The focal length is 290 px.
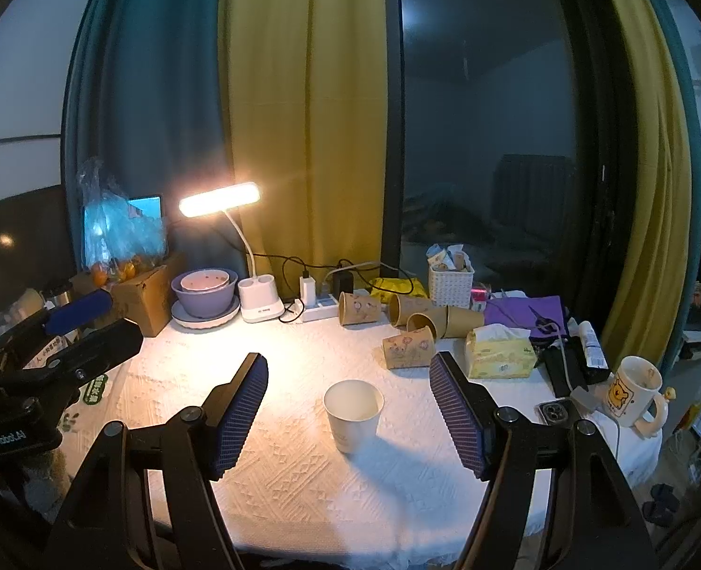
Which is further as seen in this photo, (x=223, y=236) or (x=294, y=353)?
(x=223, y=236)

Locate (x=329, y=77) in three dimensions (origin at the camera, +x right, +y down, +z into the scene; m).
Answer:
(-0.044, -0.433, 0.492)

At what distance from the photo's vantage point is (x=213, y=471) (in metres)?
0.062

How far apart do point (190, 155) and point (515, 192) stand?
3.234 ft

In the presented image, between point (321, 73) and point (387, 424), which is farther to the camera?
point (321, 73)

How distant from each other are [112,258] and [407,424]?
0.655 meters

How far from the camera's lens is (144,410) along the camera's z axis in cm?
34.9

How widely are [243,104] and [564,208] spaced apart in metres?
1.171

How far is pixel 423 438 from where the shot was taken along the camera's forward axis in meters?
0.353

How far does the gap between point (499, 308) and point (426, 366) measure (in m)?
0.258

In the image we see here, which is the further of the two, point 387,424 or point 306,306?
point 306,306

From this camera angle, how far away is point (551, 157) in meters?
0.816

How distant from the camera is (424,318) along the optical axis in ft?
1.791

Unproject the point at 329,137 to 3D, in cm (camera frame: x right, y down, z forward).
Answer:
(-4.4, -31.3, 56.0)

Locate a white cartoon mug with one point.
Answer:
[635,390]

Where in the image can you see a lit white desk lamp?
(220, 200)

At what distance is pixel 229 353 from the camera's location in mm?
527

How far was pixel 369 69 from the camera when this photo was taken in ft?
1.534

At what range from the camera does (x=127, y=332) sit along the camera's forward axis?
105 mm

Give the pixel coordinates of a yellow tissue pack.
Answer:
[500,352]
